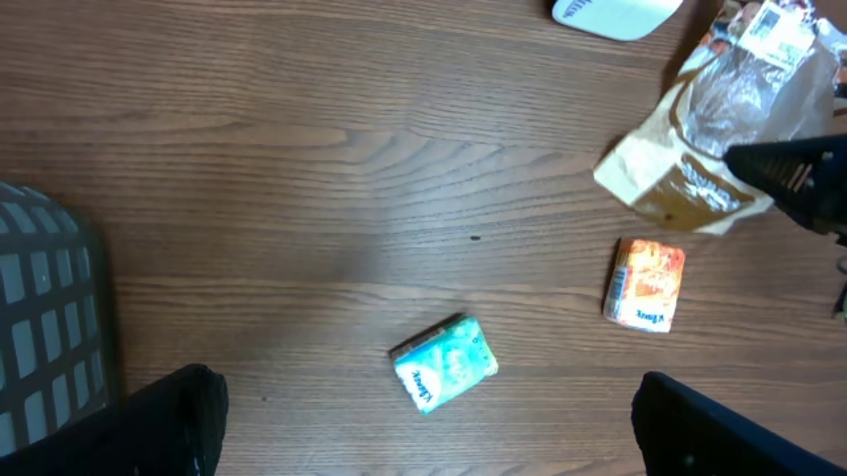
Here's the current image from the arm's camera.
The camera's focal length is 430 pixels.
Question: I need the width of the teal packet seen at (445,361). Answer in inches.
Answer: 2.8

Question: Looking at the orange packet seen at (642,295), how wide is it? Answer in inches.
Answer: 2.2

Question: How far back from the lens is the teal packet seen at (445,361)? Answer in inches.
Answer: 13.4

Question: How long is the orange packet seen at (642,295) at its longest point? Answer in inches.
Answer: 3.0

